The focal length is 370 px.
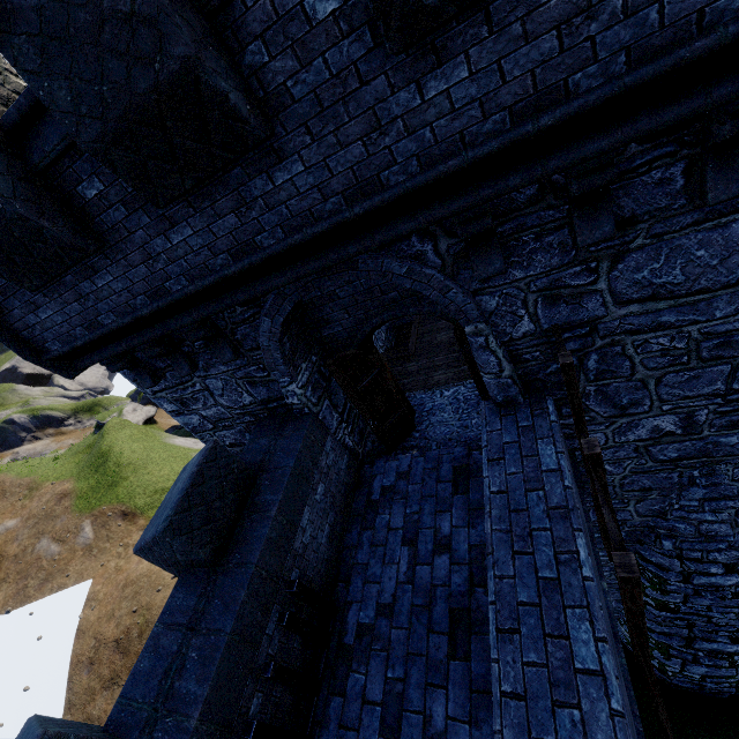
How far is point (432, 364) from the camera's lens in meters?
9.14

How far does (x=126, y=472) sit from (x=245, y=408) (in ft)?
83.6

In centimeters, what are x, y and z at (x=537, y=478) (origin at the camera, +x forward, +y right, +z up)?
(434, 198, -128)

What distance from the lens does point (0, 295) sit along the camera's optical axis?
520 cm

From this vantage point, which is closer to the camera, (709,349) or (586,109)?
(586,109)

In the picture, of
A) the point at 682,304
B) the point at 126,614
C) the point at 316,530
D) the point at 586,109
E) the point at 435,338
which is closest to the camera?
the point at 586,109

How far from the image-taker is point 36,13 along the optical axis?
244 cm

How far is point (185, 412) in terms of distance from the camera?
7.30m

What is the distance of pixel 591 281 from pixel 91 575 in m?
28.5

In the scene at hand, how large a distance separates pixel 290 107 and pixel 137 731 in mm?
6043

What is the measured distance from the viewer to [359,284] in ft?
18.9

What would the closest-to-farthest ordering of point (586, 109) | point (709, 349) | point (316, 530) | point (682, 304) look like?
point (586, 109) < point (682, 304) < point (709, 349) < point (316, 530)

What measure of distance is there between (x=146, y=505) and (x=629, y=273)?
29.1 metres

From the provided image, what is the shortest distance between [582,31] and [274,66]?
2165mm

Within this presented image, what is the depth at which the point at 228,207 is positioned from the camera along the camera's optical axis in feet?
12.1

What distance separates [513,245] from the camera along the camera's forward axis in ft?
12.8

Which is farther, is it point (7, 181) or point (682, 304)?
point (682, 304)

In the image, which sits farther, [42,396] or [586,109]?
[42,396]

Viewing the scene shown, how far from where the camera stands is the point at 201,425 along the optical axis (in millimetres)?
7516

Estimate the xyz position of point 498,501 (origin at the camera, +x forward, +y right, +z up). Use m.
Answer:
(4.36, 1.52, -1.56)

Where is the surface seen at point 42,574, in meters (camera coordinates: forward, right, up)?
(22.09, -19.57, -12.26)

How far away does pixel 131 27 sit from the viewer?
2400 mm

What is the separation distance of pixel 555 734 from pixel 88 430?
48.2 metres
